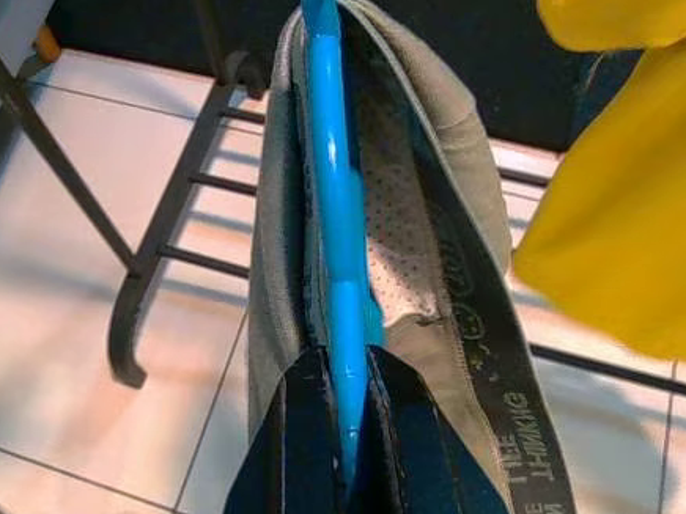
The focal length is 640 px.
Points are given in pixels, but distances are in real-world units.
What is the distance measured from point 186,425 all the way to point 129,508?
0.12 m

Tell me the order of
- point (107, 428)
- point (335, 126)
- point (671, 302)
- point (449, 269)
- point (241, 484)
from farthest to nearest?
point (107, 428) > point (671, 302) > point (449, 269) > point (335, 126) > point (241, 484)

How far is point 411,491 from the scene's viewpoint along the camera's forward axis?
0.231 feet

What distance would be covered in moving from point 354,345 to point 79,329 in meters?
0.85

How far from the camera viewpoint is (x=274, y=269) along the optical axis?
0.12 m

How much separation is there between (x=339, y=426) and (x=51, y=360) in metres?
0.85

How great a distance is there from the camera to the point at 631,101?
407mm

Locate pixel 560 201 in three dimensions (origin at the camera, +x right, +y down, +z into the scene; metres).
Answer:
(0.155, -0.039, 0.470)

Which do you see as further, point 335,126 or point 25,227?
point 25,227

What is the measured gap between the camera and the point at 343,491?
0.235 ft

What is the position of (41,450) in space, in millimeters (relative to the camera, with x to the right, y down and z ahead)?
(-391, 251, 777)

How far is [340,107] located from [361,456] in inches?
2.18

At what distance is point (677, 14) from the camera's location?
0.33 metres

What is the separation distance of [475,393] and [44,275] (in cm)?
83.5

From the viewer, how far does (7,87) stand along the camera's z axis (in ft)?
1.43

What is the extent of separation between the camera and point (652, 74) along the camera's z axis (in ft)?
1.29

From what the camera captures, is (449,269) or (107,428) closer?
(449,269)

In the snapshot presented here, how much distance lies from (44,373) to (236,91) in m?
0.47

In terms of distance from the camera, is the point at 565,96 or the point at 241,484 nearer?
the point at 241,484

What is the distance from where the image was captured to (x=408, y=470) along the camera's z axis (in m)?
0.07

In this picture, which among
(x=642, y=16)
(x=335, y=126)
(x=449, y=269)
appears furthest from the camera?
(x=642, y=16)

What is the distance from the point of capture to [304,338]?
11.2cm

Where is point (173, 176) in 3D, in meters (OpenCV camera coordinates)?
(-0.212, -0.099, 0.775)
